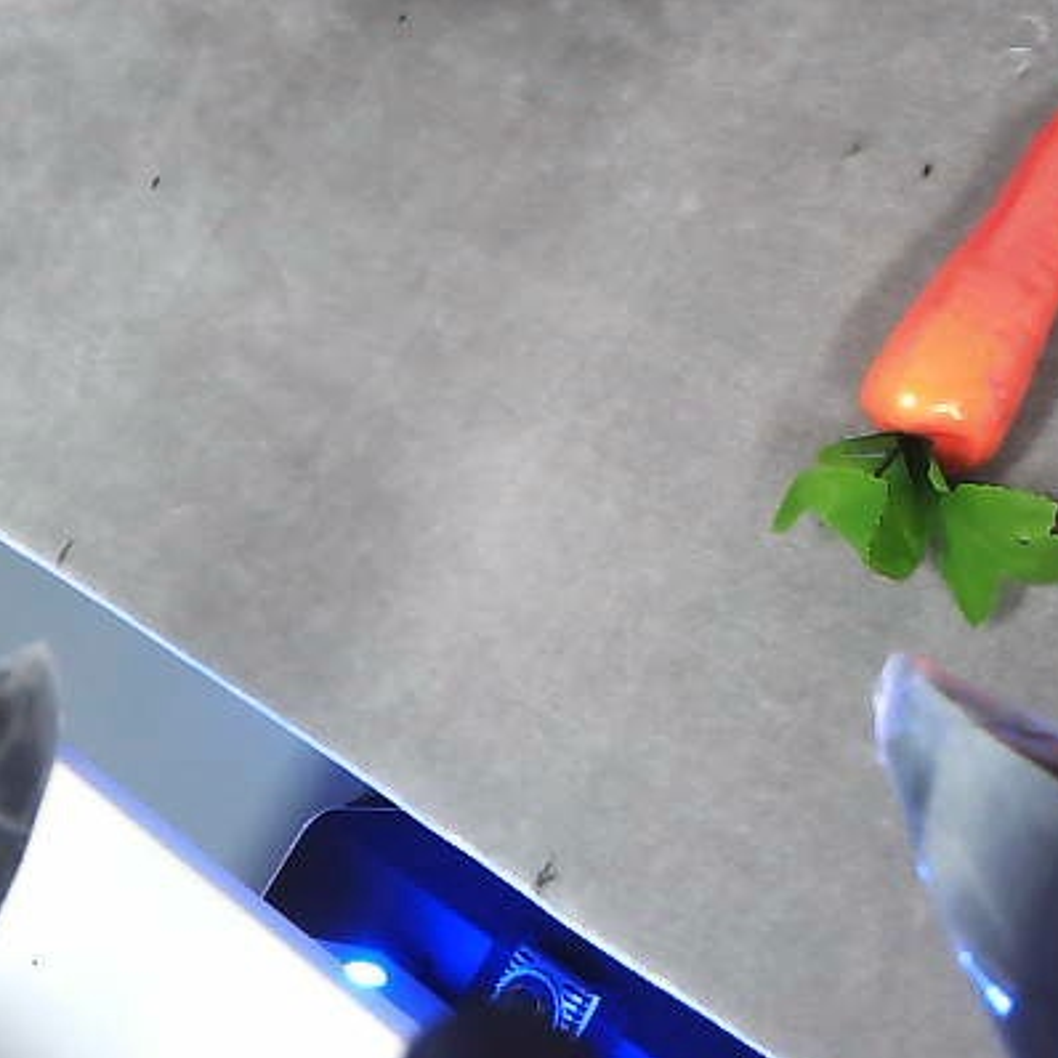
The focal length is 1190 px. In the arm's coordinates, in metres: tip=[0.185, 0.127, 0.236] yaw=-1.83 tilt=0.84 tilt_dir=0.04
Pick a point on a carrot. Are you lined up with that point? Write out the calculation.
Carrot: at (995, 317)
Going straight down, the gripper lands at: (726, 877)
Gap right in the image: about 0.089 m
Gap up in the image: about 0.138 m
Image right, in the arm's axes = (cos(yaw), sin(yaw)) = (cos(-1.83), sin(-1.83)) = (-0.256, -0.967)
Image up, in the arm's axes = (-sin(yaw), cos(yaw)) = (0.967, -0.256)
Move = gap right * image right + gap up * image up = 0.089 * (-0.256, -0.967) + 0.138 * (0.967, -0.256) = (0.111, -0.121) m
Goal = tip + move = (0.185, 0.127) + (0.111, -0.121) = (0.296, 0.006) m
Distance to move = sqrt(0.111^2 + (-0.121)^2) = 0.164 m
Lined up (within 0.02 m)? 0.164 >= 0.02, so no
